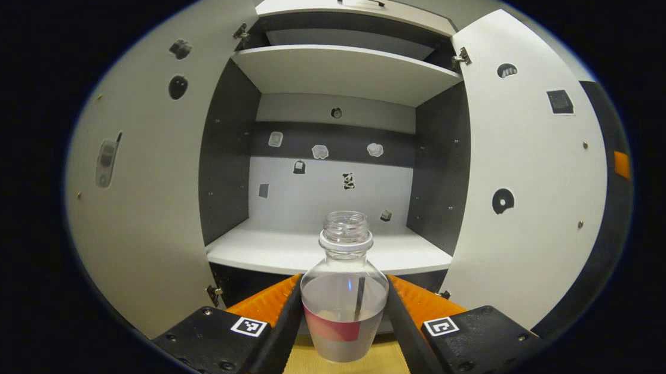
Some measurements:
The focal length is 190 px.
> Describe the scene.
A gripper with black and orange fingers holds a clear, uncapped bottle in front of an open white and dark grey cabinet. The cabinet's doors are swung wide, and small sticker-like pictures dot the doors and the back panel. The view is rounded by a fisheye lens, with black corners.
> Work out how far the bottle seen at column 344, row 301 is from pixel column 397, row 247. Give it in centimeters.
32 centimeters
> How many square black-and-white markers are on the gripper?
Two
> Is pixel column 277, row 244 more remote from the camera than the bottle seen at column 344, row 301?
yes
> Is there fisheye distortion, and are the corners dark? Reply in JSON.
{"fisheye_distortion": true, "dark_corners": true}
